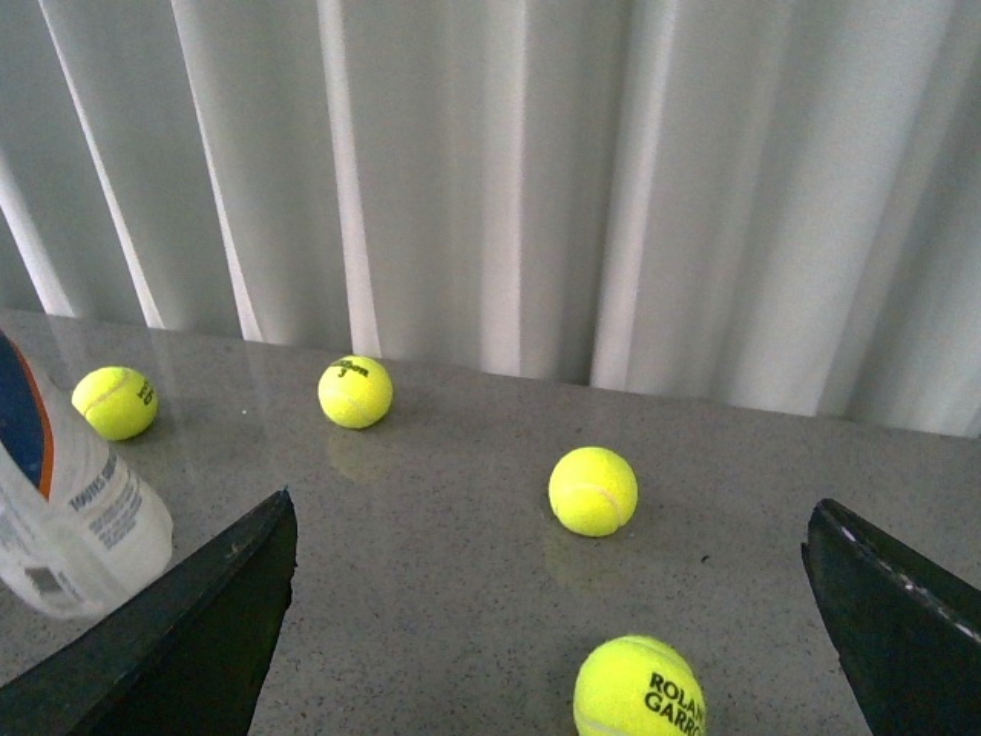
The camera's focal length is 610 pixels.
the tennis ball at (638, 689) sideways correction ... Right: 2.5 inches
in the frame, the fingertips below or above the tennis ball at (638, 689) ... Above
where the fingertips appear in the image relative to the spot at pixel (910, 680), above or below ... Above
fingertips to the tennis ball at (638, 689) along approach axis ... 4.2 inches
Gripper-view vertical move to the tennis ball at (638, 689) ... Down
